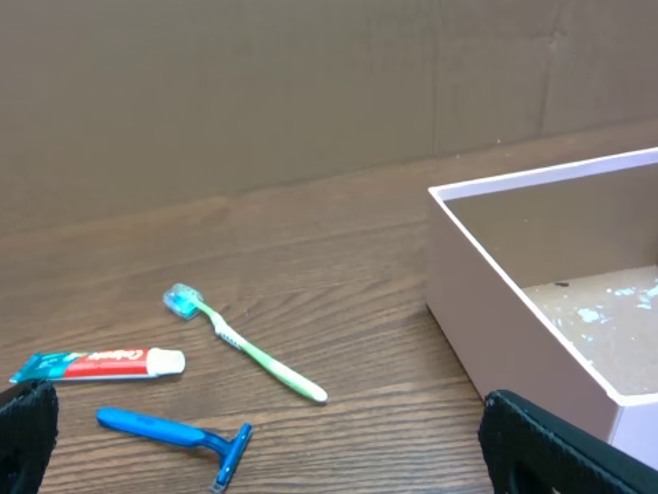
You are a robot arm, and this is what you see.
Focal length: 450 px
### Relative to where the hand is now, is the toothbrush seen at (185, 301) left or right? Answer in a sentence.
For the toothbrush, it's left.

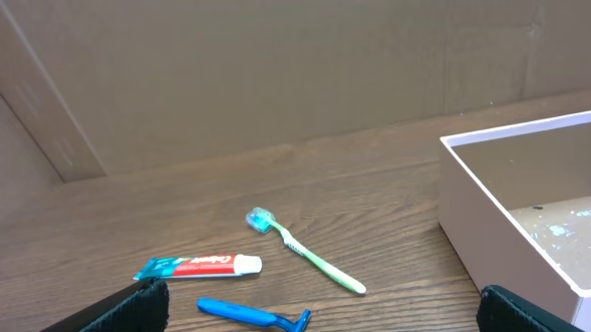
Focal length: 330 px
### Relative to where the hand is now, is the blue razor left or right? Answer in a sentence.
For the blue razor, it's left.

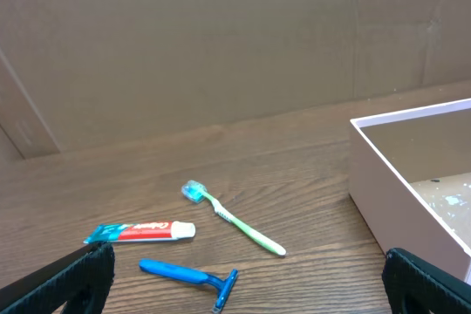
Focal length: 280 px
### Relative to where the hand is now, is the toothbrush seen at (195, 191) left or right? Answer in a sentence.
For the toothbrush, it's left.

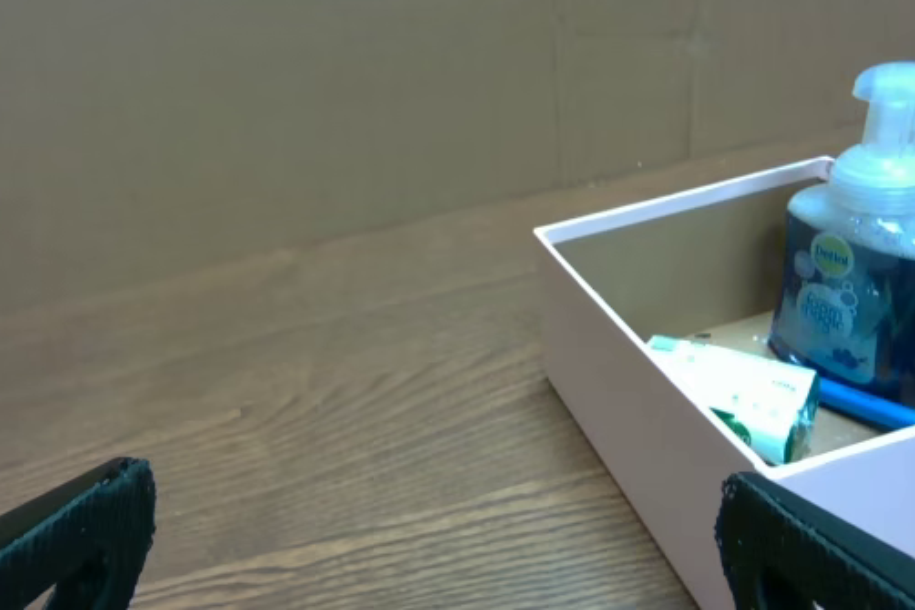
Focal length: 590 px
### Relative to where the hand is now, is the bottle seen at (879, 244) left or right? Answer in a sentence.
For the bottle seen at (879, 244), it's right.

